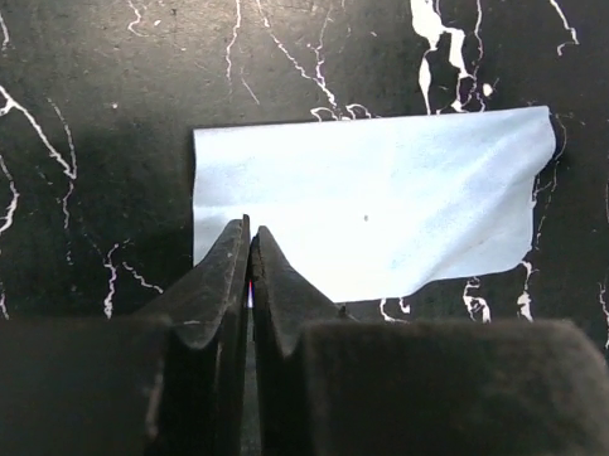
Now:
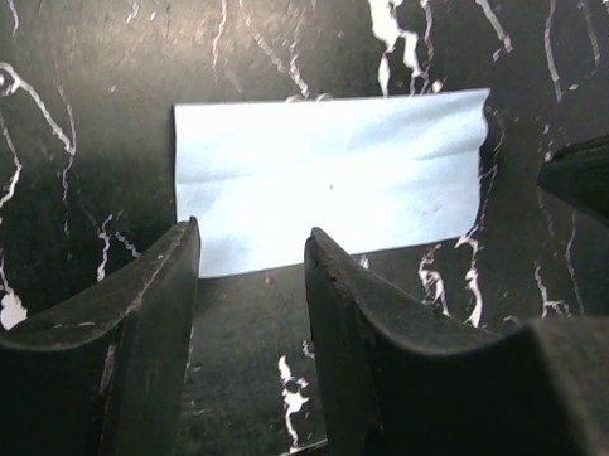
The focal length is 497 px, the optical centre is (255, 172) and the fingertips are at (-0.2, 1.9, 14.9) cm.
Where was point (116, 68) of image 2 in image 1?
[118, 82]
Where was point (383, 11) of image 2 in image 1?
[425, 5]
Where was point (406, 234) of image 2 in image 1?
[450, 268]
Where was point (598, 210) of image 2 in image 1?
out of view
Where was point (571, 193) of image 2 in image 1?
out of view
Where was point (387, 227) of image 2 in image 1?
[429, 261]
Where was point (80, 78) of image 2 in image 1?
[78, 95]
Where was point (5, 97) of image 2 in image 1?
out of view
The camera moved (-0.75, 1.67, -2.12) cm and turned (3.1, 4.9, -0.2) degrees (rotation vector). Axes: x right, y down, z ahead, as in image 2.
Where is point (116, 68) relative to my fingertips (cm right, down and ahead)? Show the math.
Match in image 1: (118, 82)
Lens distortion: small
Without the rotation = (118, 82) rotated by (-3.1, -4.9, 0.2) degrees = (73, 107)
Shift in x = 73 - 116 = -43 px
Pixels from centre = 73 - 255 = -182 px
Depth = (focal length × move right - pixels from centre × move ahead) / shift = (497 × (-0.75) - (-182) × (-2.12)) / (-43) = (-372.75 - 385.84) / (-43) = -758.59 / (-43) = 17.6 cm
Right of the camera = (x - centre x) × depth / focal length = (116 - 255) × 17.6 / 497 = -4.9 cm
Down from the camera = (y - centre y) × depth / focal length = (68 - 172) × 17.6 / 497 = -3.7 cm
Offset = (right, down, depth) - fingertips = (-4.9, -3.7, 17.6) - (-0.2, 1.9, 14.9) = (-4.7, -5.6, 2.7) cm
Between the fingers? no
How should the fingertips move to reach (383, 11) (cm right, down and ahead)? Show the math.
Match in image 1: (425, 5)
Lens distortion: small
Without the rotation = (425, 5) rotated by (-3.1, -4.9, 0.2) degrees = (377, 39)
Shift in y = 39 - 11 = 28 px
Pixels from centre = 39 - 172 = -133 px
Depth = (focal length × move down - pixels from centre × move ahead) / shift = (497 × 1.67 - (-133) × (-2.12)) / 28 = (829.99 - 281.96) / 28 = 548.03 / 28 = 19.6 cm
Right of the camera = (x - centre x) × depth / focal length = (383 - 255) × 19.6 / 497 = 5.0 cm
Down from the camera = (y - centre y) × depth / focal length = (11 - 172) × 19.6 / 497 = -6.3 cm
Offset = (right, down, depth) - fingertips = (5.0, -6.3, 19.6) - (-0.2, 1.9, 14.9) = (5.2, -8.2, 4.7) cm
Between the fingers? no
